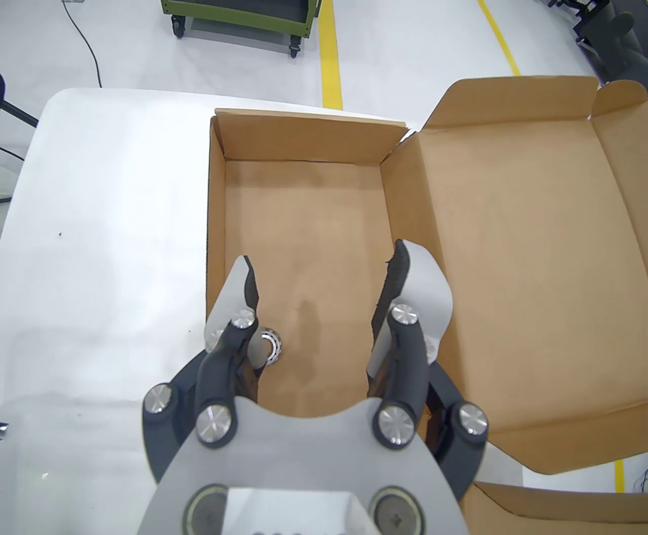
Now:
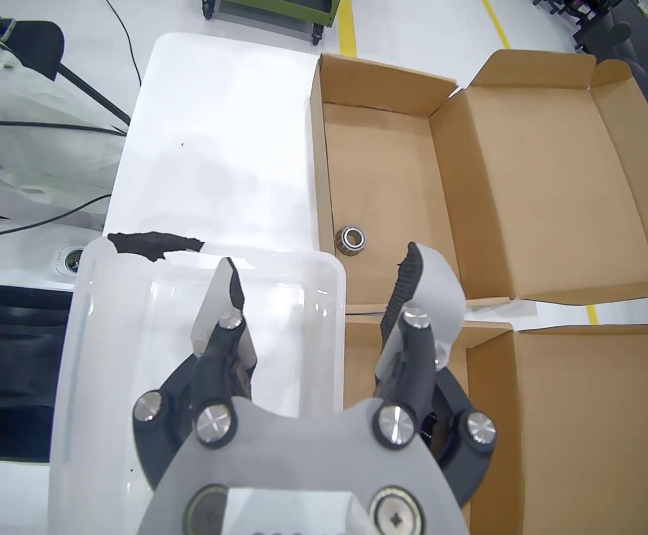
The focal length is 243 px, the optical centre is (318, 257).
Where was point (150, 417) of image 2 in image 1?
on the gripper
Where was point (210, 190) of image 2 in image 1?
[87, 291]
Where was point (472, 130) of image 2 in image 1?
[424, 190]
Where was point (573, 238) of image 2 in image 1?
[559, 345]
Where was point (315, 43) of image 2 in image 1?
[293, 56]
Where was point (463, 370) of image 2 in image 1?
hidden
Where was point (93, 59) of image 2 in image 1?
[61, 89]
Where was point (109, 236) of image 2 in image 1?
out of view
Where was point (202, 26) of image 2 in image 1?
[174, 46]
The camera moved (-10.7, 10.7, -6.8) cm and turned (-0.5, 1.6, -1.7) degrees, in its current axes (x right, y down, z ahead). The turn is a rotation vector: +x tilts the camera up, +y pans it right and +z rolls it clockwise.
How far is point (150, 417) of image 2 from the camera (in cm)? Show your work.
Match in image 1: it moves with the camera, so can't triangulate
Depth by eye ~ 6.7 cm
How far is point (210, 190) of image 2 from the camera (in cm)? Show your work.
Match in image 1: (87, 291)
Lens distortion: too large to triangulate
Depth by eye ~ 29.3 cm
